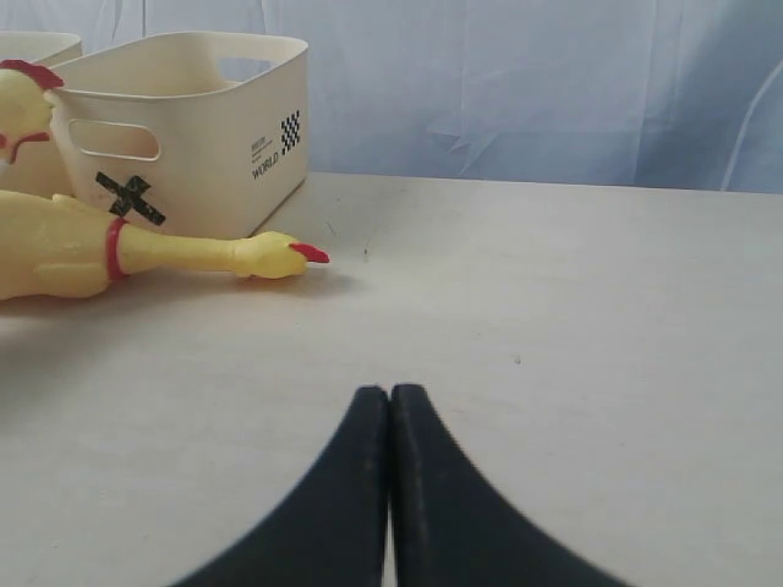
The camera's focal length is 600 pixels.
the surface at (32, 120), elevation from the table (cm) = 13.9
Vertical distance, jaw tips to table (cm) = 18.5
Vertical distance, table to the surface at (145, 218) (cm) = 3.9
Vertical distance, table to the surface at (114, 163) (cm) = 8.8
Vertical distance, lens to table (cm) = 27.5
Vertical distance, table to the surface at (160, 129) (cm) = 12.2
